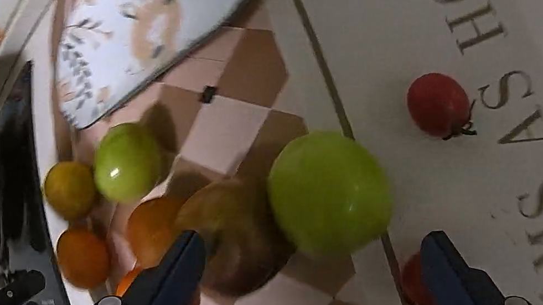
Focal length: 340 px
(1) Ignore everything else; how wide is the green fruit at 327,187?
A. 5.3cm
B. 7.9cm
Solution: A.
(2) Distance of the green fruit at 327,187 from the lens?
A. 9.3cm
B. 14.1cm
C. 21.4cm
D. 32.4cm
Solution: B.
